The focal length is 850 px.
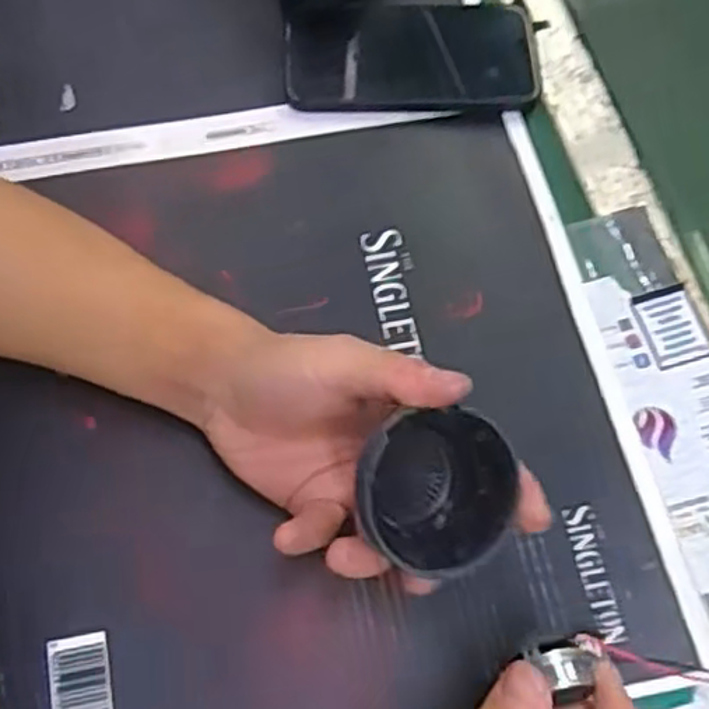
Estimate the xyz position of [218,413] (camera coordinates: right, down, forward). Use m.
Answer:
(-0.060, 0.026, 0.375)

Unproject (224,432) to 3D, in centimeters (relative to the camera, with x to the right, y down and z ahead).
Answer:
(-5.7, 3.4, 37.6)

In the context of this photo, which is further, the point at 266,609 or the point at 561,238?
the point at 561,238

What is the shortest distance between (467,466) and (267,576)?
0.405 feet

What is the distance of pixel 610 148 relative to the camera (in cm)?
49.4

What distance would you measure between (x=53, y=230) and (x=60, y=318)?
1.76 inches

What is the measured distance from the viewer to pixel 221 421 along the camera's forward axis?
0.38 m

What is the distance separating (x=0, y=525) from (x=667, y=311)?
1.147ft

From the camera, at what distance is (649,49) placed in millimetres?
565

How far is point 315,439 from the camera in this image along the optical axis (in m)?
0.37

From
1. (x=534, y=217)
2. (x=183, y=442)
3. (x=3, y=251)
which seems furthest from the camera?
(x=534, y=217)

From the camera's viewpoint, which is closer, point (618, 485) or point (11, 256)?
point (11, 256)

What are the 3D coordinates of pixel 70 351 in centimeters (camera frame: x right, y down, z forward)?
(-13.1, -0.1, 38.9)

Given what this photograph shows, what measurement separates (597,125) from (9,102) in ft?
1.14

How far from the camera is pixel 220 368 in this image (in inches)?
14.46

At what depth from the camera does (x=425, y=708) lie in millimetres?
388

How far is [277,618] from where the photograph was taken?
1.303 ft

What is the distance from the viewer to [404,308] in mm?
452

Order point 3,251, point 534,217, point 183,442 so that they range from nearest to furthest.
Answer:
point 3,251 < point 183,442 < point 534,217

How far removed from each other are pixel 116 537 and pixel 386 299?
0.588 feet

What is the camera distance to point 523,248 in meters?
0.46

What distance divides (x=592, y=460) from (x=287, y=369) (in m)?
0.17

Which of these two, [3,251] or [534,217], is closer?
[3,251]
